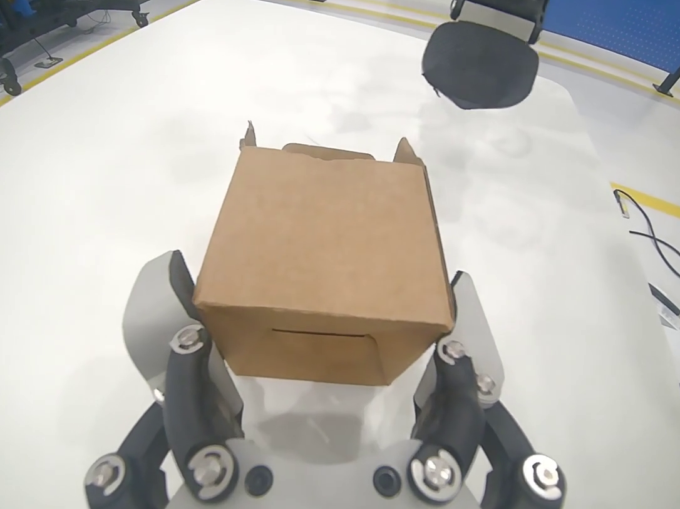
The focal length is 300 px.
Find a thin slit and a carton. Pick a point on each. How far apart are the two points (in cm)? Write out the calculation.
Thin slit: pixel (320, 333), depth ~ 10.3 cm
Carton: pixel (327, 260), depth ~ 10.1 cm
Gap across the image ~ 2.5 cm
Depth gap = 10.3 - 10.1 = 0.2 cm
Straight-line distance = sqrt(gap across the image**2 + depth gap**2) = sqrt(2.5**2 + 0.2**2) = 2.5 cm
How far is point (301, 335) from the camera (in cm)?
10.5
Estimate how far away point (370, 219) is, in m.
0.113
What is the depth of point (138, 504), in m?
0.061
